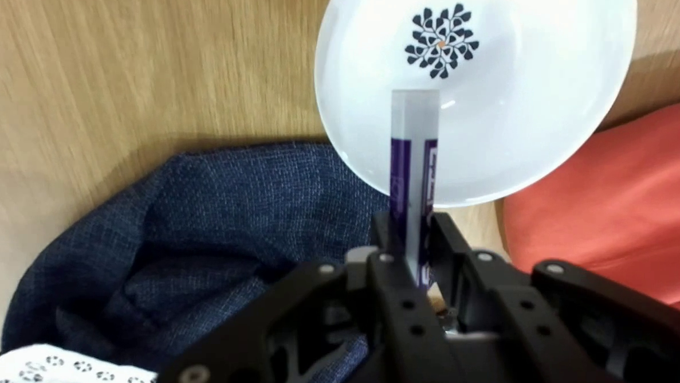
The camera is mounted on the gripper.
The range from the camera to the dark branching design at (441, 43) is 24cm.
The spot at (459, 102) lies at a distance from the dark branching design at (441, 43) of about 4cm.
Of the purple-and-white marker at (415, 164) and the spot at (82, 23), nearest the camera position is the purple-and-white marker at (415, 164).
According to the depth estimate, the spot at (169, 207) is 29cm from the camera.
